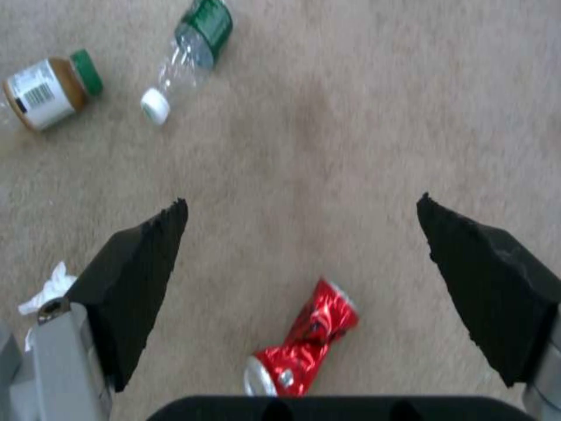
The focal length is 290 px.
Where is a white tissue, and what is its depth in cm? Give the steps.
Pixel: (44, 290)
Edge pixels: (29, 314), (66, 273)
Apparent size = sqrt((66 - 29)^2 + (314 - 273)^2) = 55 px
Physical size: about 5.6 cm
Distance from the camera = focal length * physical size / apparent size = 290 * 5.6 / 55 = 29.5 cm
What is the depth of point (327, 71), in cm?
43.3
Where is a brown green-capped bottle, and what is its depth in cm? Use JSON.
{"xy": [47, 93], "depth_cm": 33.7}
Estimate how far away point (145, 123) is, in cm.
38.5
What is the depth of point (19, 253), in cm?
32.6
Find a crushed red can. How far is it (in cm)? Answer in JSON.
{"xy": [304, 345], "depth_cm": 28.2}
